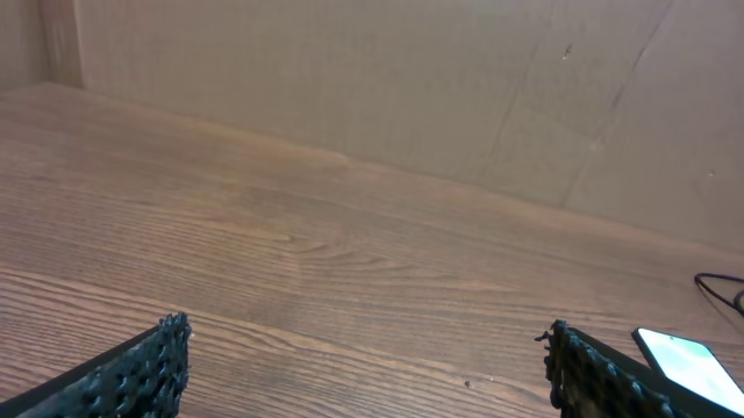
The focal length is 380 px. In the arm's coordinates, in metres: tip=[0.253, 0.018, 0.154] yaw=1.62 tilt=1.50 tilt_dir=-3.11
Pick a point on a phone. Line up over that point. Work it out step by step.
Phone: at (686, 357)
Where the gripper would land: below the picture
Gap right in the picture ≈ 0.345 m
Gap up in the picture ≈ 0.171 m
Picture right, in the arm's axes = (cos(yaw), sin(yaw)) = (cos(1.62), sin(1.62)) = (-0.049, 0.999)
Picture up, in the arm's axes = (-sin(yaw), cos(yaw)) = (-0.999, -0.049)
Move = gap right · picture right + gap up · picture up = 0.345 · (-0.049, 0.999) + 0.171 · (-0.999, -0.049) = (-0.188, 0.336) m
New position = tip + move = (0.253, 0.018) + (-0.188, 0.336) = (0.065, 0.354) m
Length of the move = √((-0.188)² + 0.336²) = 0.385 m
Lined up before moving (within 0.02 m)? 0.385 ≥ 0.02, so no
